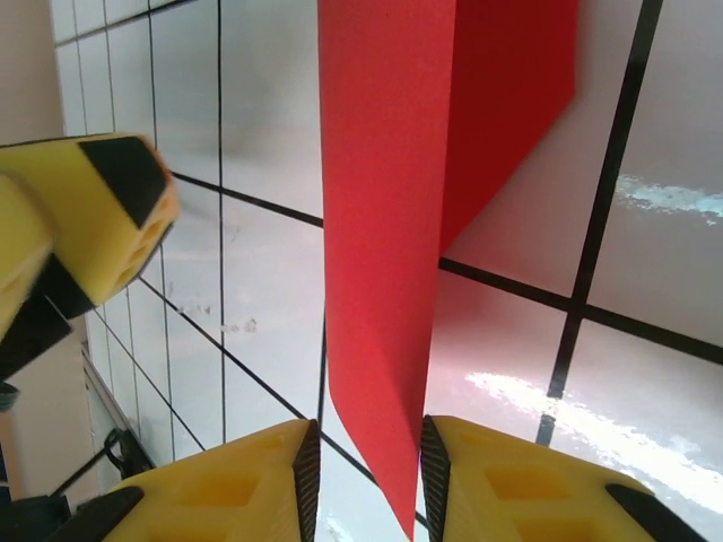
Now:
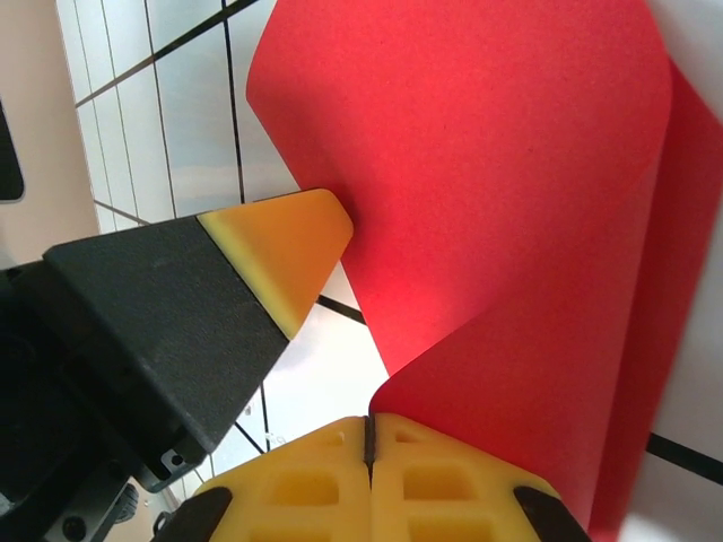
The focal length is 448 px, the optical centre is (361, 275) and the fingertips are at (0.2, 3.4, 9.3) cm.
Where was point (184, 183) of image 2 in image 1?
[168, 131]
